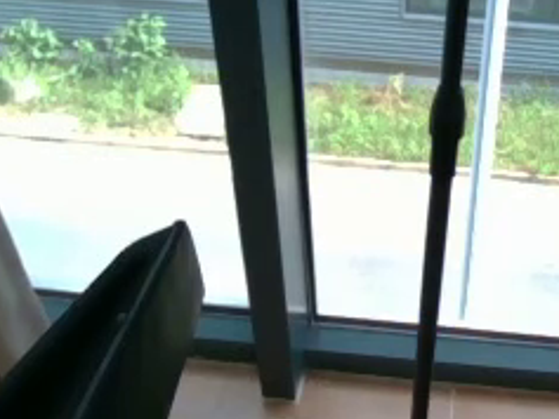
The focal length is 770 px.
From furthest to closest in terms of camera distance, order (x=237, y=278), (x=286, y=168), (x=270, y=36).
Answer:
(x=237, y=278)
(x=286, y=168)
(x=270, y=36)

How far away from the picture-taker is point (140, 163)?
1371 mm

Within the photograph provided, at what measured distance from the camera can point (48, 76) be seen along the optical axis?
130.0cm

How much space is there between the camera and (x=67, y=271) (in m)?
1.583

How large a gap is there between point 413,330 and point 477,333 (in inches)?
4.94

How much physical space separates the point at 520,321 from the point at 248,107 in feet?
2.306

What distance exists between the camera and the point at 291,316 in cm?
133.8

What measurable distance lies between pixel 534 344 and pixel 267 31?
793mm

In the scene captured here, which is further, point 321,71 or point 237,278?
point 237,278

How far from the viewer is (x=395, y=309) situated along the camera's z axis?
1481 mm

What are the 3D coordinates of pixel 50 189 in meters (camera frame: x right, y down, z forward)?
(-0.390, -0.031, 1.459)

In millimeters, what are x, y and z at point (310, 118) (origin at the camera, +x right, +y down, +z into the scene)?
(54, -145, 1273)

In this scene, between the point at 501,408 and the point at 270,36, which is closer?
the point at 270,36

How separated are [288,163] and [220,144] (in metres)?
0.147

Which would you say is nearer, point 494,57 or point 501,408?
point 494,57

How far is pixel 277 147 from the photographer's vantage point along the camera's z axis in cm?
114.6

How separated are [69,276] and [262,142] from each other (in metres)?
0.657

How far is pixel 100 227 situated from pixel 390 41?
65.2 centimetres

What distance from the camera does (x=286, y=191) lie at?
1.241 meters

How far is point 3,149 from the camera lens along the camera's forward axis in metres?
1.423

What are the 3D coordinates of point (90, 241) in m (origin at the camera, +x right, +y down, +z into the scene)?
(-0.338, 0.062, 1.516)

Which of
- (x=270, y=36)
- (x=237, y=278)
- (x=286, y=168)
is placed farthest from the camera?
(x=237, y=278)

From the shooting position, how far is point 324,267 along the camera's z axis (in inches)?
57.44
